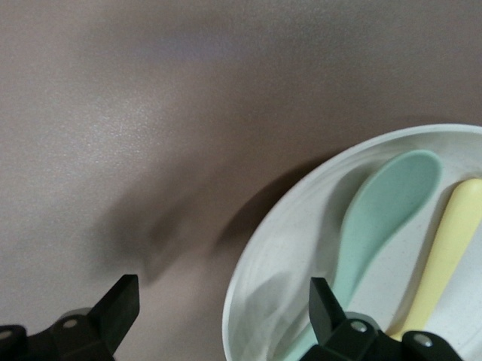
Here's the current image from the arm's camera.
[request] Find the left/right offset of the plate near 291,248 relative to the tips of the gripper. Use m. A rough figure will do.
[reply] 0.04 to the right
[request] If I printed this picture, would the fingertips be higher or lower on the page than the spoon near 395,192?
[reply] lower
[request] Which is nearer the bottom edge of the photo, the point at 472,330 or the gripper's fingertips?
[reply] the point at 472,330
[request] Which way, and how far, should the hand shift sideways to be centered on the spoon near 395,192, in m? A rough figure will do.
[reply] 0.08 to the right
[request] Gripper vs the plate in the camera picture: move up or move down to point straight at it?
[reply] up
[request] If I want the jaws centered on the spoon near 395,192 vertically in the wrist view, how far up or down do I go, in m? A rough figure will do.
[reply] 0.06 up
